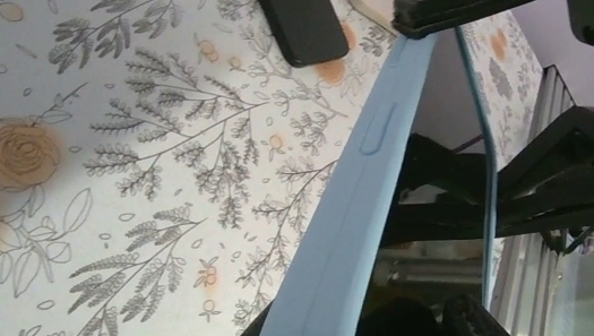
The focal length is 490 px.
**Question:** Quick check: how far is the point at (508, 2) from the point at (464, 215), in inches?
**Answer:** That's roughly 2.5 inches.

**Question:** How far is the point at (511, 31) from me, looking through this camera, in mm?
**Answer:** 718 millimetres, roughly.

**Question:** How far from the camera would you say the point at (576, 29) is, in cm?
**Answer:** Roughly 17.3 centimetres.

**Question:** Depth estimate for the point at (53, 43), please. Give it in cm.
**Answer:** About 23.7 centimetres.

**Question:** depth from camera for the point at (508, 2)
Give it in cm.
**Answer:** About 11.9 centimetres from the camera.

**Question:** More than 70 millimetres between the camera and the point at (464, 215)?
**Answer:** yep

